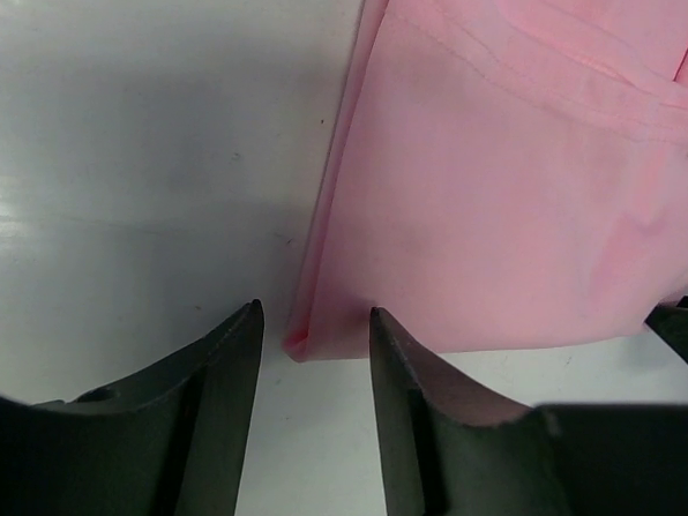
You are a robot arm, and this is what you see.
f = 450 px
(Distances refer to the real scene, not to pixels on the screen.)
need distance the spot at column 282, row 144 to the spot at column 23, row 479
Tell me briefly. That's roughly 4.3 inches.
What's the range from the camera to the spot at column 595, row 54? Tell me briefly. I'd say 7.3 inches.
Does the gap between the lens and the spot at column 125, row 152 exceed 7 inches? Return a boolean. false
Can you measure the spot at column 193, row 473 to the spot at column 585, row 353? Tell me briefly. Straight line: 10.7 inches.
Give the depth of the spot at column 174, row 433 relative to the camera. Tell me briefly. About 2.7 inches from the camera.
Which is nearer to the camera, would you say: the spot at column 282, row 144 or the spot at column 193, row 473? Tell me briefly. The nearer one is the spot at column 193, row 473.
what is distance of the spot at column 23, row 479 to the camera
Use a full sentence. The camera is 1.6 inches from the spot at column 23, row 479.
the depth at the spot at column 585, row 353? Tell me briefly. Looks like 11.1 inches.
